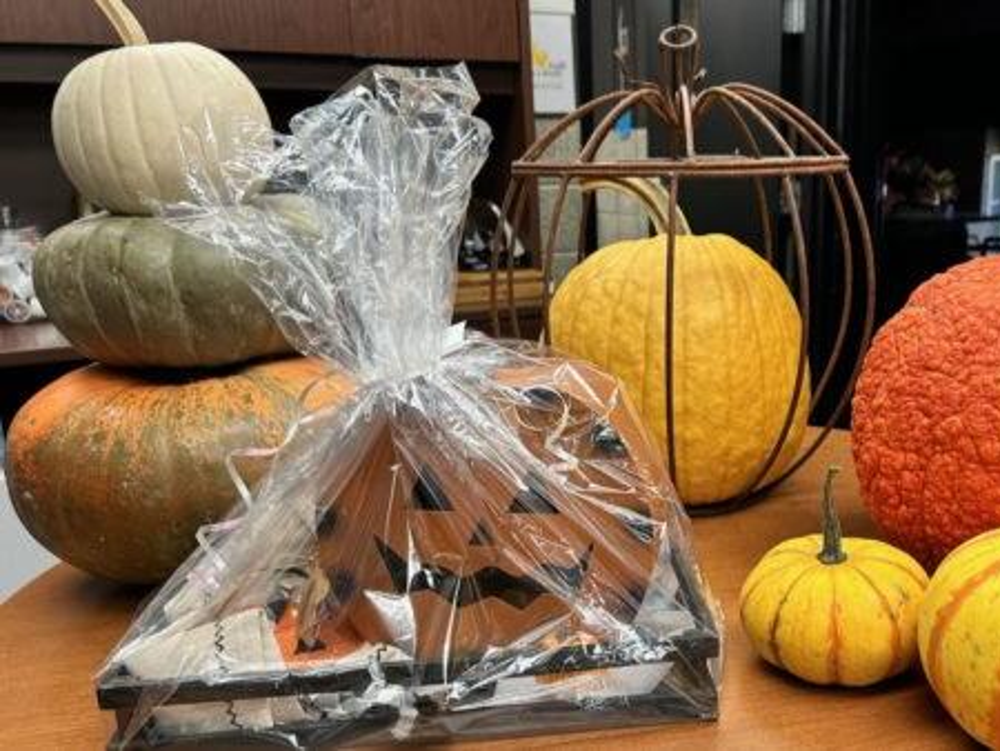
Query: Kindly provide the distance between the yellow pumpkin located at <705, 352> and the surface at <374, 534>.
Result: 11.7 inches.
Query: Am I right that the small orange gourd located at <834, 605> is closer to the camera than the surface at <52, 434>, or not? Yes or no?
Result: Yes.
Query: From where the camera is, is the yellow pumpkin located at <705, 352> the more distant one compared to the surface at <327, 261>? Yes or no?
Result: Yes.
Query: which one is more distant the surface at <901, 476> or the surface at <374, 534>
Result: The surface at <901, 476>.
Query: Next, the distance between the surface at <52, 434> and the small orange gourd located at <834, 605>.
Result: 19.8 inches.
